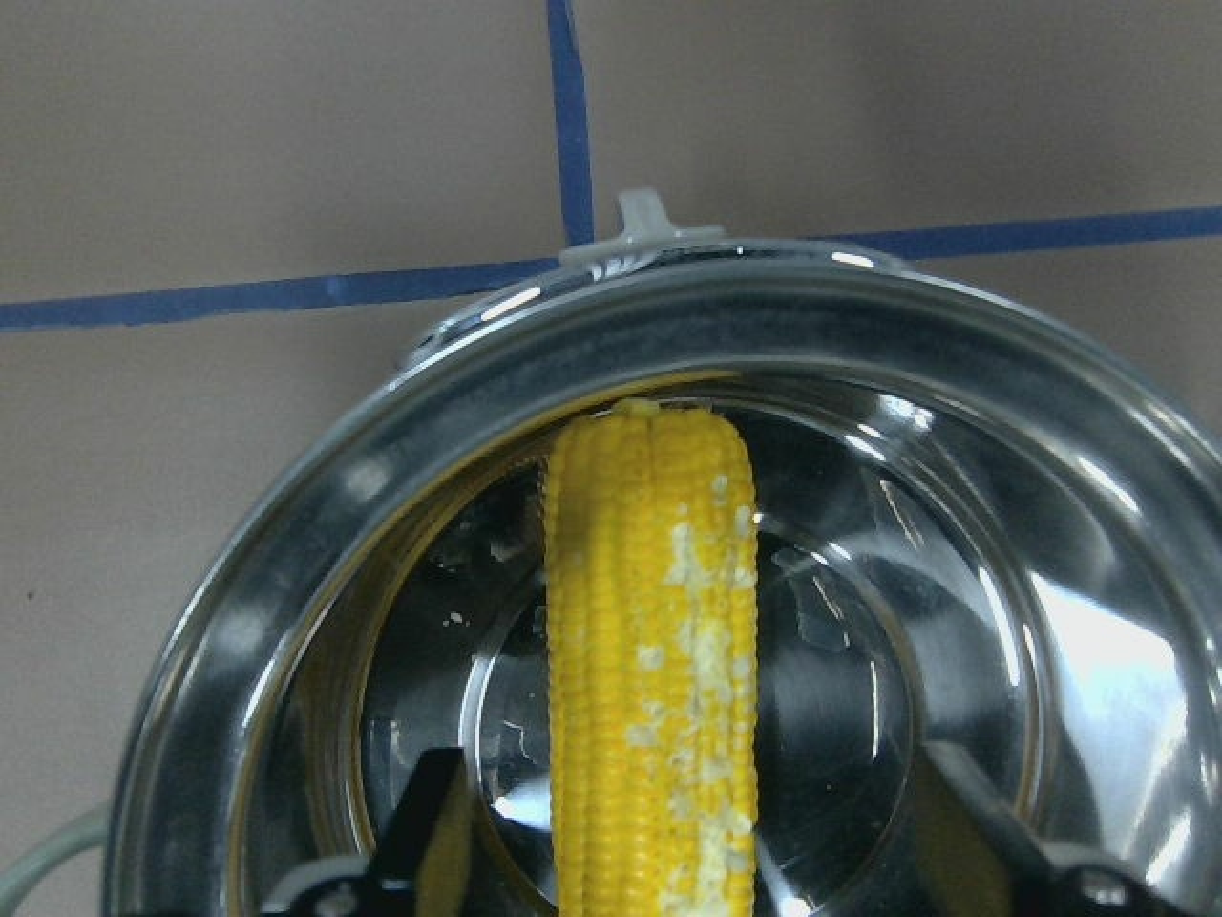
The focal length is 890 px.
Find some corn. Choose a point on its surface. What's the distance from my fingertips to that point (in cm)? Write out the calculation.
Where the fingertips would meet: at (684, 779), depth ≈ 16.0 cm
Corn: at (646, 491), depth ≈ 19.8 cm
Forward = object depth − fingertip depth = 19.8 − 16.0 = 3.8 cm
Right of the fingertips ≈ -0.6 cm
Down from the fingertips ≈ -5.1 cm
Total distance = √(forward² + right² + down²) = √(3.8² + (-0.6)² + (-5.1)²) = 6.4 cm
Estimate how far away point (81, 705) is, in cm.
28.1
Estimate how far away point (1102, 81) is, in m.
0.295
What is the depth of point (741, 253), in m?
0.169
